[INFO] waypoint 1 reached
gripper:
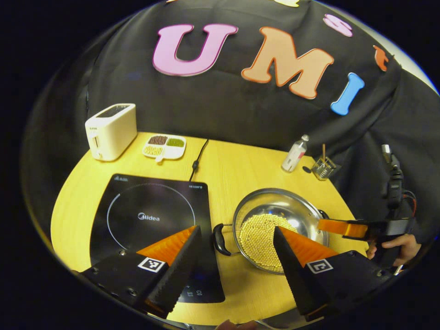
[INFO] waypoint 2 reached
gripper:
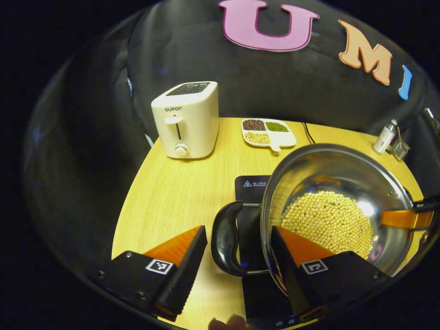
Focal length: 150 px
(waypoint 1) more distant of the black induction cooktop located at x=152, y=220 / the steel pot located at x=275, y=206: The steel pot
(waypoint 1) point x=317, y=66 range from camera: 0.355 m
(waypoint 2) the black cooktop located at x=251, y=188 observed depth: 0.229 m
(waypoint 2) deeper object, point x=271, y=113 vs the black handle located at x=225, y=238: Point x=271, y=113
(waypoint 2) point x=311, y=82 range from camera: 0.346 m
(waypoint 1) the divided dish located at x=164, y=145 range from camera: 0.540 m
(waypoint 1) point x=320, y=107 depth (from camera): 0.506 m
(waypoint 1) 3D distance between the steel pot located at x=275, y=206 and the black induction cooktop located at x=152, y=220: 0.312 m
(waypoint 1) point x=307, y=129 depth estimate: 0.601 m
